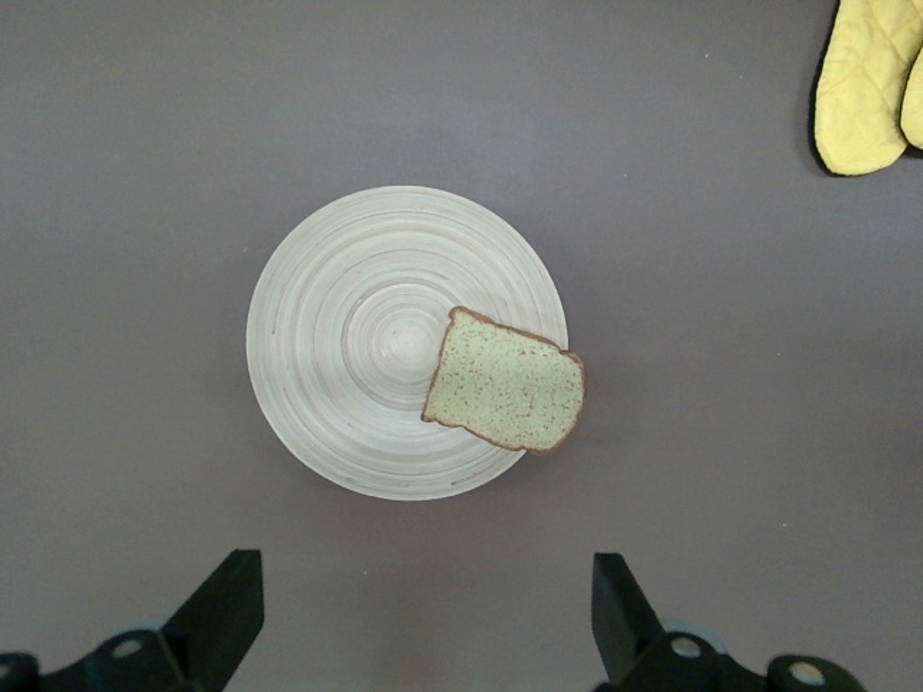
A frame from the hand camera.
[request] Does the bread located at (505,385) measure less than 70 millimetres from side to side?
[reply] nope
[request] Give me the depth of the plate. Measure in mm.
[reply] 536 millimetres
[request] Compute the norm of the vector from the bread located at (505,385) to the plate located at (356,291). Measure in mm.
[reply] 167 millimetres
